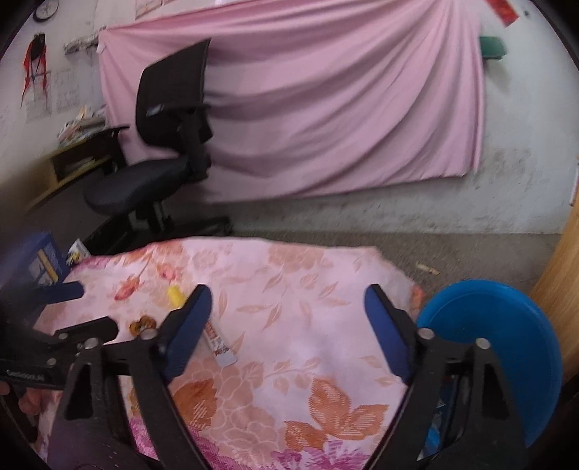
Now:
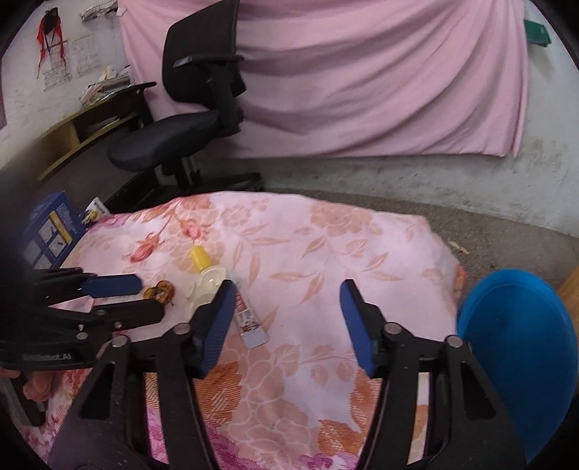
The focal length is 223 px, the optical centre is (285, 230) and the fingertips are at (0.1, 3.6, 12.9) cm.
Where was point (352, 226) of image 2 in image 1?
[305, 263]
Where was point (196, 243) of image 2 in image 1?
[172, 284]
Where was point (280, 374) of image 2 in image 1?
[248, 386]
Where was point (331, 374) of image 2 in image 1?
[291, 383]
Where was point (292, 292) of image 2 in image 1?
[255, 321]
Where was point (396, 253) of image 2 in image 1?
[345, 282]
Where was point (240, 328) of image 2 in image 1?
[213, 352]
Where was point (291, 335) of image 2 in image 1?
[256, 355]
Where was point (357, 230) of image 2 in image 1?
[310, 266]
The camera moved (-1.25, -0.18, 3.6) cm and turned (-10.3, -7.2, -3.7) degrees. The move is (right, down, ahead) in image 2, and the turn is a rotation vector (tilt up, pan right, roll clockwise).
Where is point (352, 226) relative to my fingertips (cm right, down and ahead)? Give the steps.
Match in image 1: (305, 263)
Lens distortion: small
With the camera's turn undone = (305, 263) rotated by (10.3, 7.2, 3.7) degrees = (332, 225)
Disparity in x = 332 - 352 = -20 px
Pixels from centre = 332 - 285 = 47 px
Depth = (focal length * move right - pixels from centre * move ahead) / disparity = (223 * (-1.25) - 47 * 3.6) / (-20) = (-278.75 - 169.2) / (-20) = -447.95 / (-20) = 22.4 cm
Right of the camera ~ 6.9 cm
Down from the camera ~ -0.3 cm
From the fingertips = (right, down, depth) - fingertips = (6.9, -0.3, 22.4) - (0.1, 3.6, 12.9) = (6.8, -3.9, 9.5) cm
Is that point where the fingertips would close? no
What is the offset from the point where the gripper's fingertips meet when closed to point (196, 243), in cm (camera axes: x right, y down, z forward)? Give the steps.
Match in image 1: (172, 284)
Lens distortion: too large to triangulate
Depth ~ 21.8 cm
Right of the camera ~ -9.3 cm
Down from the camera ~ 1.3 cm
From the fingertips = (right, down, depth) - fingertips = (-9.3, 1.3, 21.8) - (0.1, 3.6, 12.9) = (-9.4, -2.3, 8.9) cm
Is that point where the fingertips would close? no
